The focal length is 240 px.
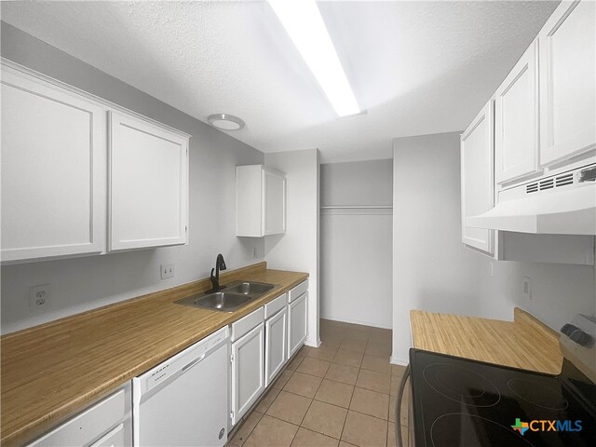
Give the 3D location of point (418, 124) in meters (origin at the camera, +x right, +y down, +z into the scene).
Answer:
(1.13, -0.93, 2.24)

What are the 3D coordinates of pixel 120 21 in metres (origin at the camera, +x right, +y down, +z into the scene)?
(-0.81, -0.92, 1.10)

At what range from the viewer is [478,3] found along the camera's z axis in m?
1.00

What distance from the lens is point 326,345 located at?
9.79 ft

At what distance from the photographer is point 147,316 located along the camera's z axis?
1.57 metres

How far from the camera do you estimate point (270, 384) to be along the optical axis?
2162 mm

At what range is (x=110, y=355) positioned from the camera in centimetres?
110

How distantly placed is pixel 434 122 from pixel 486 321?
1.69 metres

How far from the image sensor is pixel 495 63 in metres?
1.38

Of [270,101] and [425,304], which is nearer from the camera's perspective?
[270,101]

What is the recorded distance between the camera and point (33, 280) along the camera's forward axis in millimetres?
1169

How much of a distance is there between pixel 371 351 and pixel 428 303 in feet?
3.02

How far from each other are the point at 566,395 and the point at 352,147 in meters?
2.61

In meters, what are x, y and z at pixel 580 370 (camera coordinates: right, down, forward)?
(1.11, 0.58, 0.94)

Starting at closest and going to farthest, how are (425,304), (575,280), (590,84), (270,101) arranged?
(590,84), (575,280), (270,101), (425,304)

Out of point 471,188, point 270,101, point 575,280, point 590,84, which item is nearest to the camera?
point 590,84

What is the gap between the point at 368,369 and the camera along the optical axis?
2482mm

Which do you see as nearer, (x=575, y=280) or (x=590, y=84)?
(x=590, y=84)

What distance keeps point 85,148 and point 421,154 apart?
2.71 meters

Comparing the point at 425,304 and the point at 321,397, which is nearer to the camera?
the point at 321,397

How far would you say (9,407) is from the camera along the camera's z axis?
783 millimetres

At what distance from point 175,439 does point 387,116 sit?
2.59m

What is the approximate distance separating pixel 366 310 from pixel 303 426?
79.8 inches
